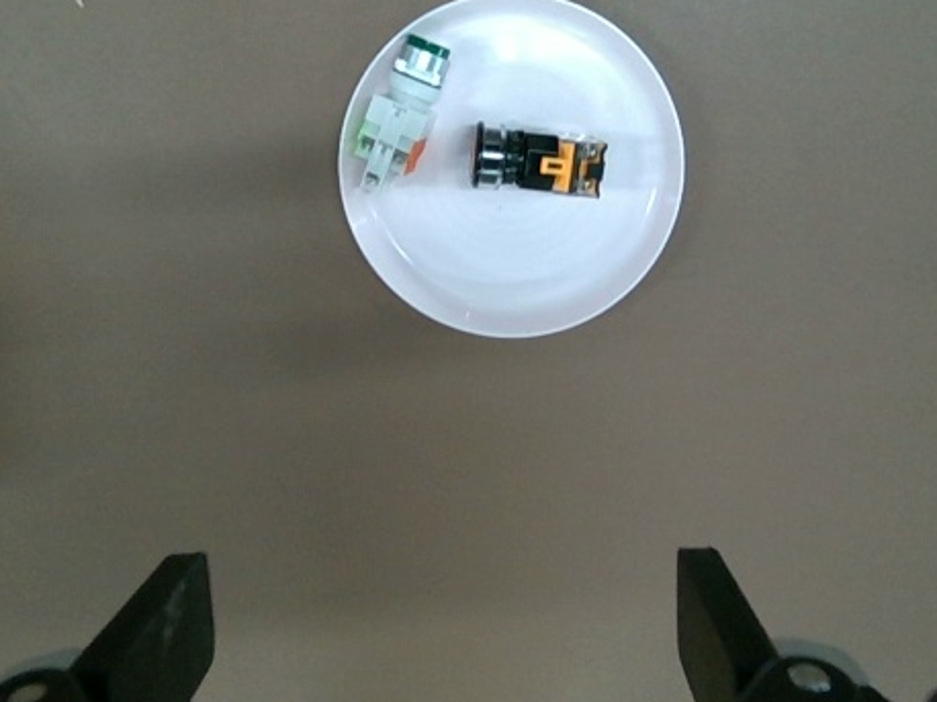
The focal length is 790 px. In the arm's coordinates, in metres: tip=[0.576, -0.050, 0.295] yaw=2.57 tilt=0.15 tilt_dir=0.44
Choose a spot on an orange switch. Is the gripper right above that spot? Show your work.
Orange switch: at (539, 162)
Where the gripper would land: (512, 257)
Error right in the picture ~ 0.015 m
Error up in the picture ~ 0.057 m
Picture right, in the arm's axes = (cos(yaw), sin(yaw)) = (cos(2.57), sin(2.57)) = (-0.841, 0.541)
Picture up, in the arm's axes = (-sin(yaw), cos(yaw)) = (-0.541, -0.841)
Move = error right * picture right + error up * picture up = 0.015 * (-0.841, 0.541) + 0.057 * (-0.541, -0.841) = (-0.043, -0.040) m
Goal = tip + move = (0.576, -0.050) + (-0.043, -0.040) = (0.533, -0.090) m
Length of the move = sqrt((-0.043)**2 + (-0.040)**2) = 0.059 m
Lined up (within 0.02 m)? 0.059 >= 0.02, so no
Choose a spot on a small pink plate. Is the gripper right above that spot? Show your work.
Small pink plate: at (512, 303)
Where the gripper would land: (512, 257)
Error right in the picture ~ -0.001 m
Error up in the picture ~ -0.027 m
Picture right, in the arm's axes = (cos(yaw), sin(yaw)) = (cos(2.57), sin(2.57)) = (-0.841, 0.541)
Picture up, in the arm's axes = (-sin(yaw), cos(yaw)) = (-0.541, -0.841)
Move = error right * picture right + error up * picture up = -0.001 * (-0.841, 0.541) + (-0.027) * (-0.541, -0.841) = (0.015, 0.022) m
Goal = tip + move = (0.576, -0.050) + (0.015, 0.022) = (0.591, -0.028) m
Length of the move = sqrt(0.015**2 + 0.022**2) = 0.027 m
Lined up (within 0.02 m)? 0.027 >= 0.02, so no
